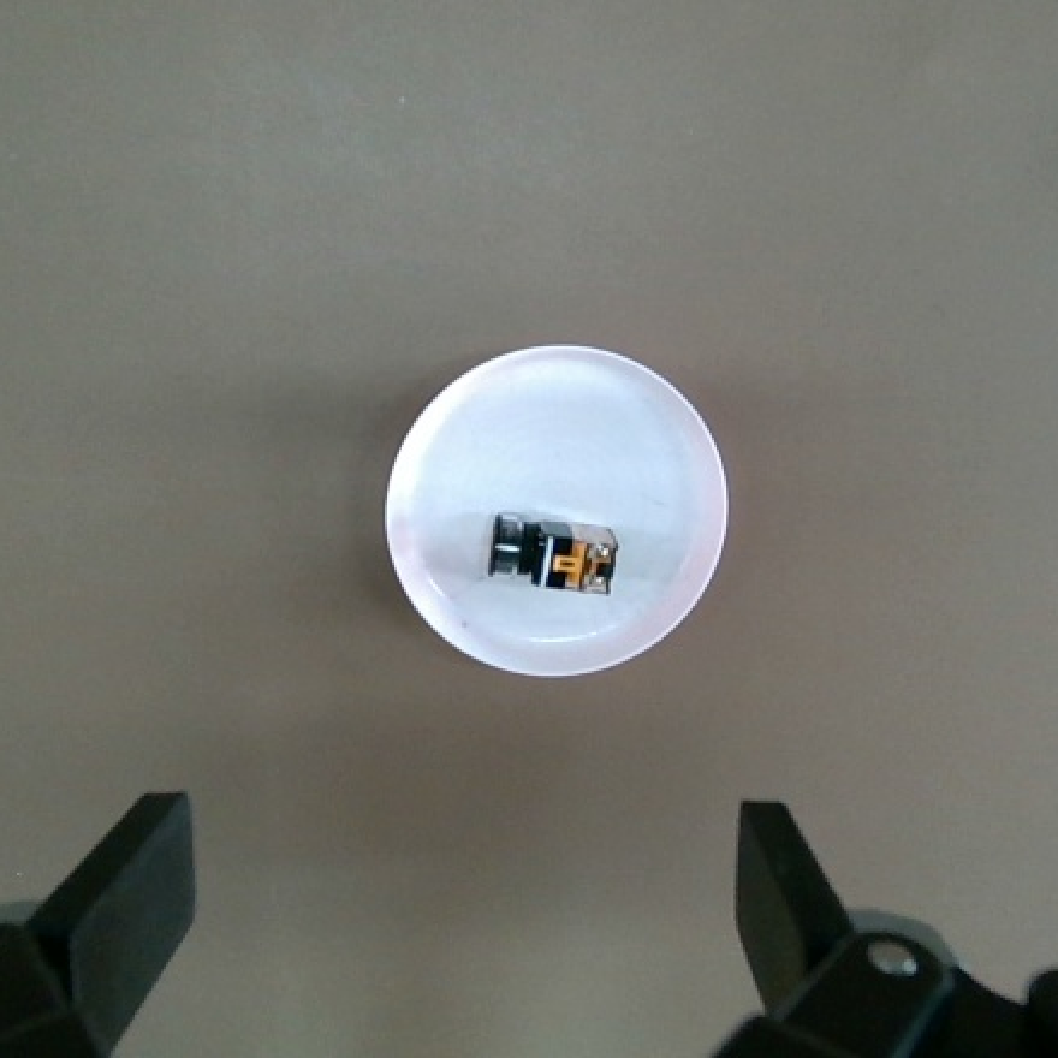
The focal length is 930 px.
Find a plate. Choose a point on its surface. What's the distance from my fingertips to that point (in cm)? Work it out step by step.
Where the fingertips would meet: at (473, 823), depth ≈ 16.4 cm
Plate: at (573, 434), depth ≈ 50.7 cm
Forward = object depth − fingertip depth = 50.7 − 16.4 = 34.3 cm
Right of the fingertips ≈ 3.2 cm
Down from the fingertips ≈ -8.7 cm
Distance = √(forward² + right² + down²) = √(34.3² + 3.2² + (-8.7)²) = 35.5 cm
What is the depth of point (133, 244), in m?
0.47
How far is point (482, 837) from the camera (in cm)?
56.4
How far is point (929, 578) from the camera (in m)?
0.55
